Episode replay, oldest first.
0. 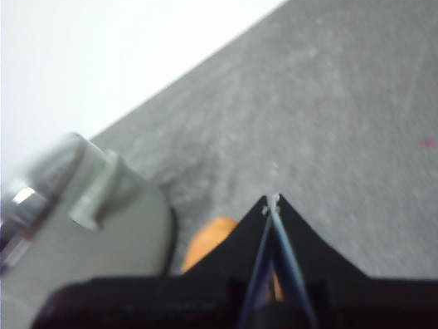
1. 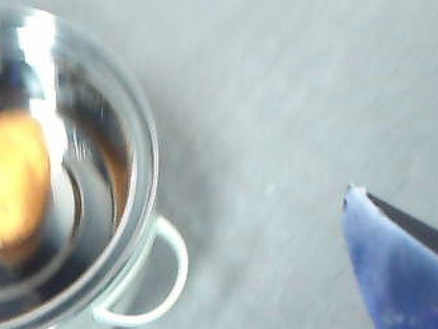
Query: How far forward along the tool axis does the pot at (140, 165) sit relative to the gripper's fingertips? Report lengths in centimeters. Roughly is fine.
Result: 23
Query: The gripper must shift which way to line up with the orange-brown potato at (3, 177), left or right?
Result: left
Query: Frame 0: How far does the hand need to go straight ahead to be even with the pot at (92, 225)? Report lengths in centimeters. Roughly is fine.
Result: 15
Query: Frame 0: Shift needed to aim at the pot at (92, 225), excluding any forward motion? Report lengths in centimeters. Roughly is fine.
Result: 15 left, 11 down
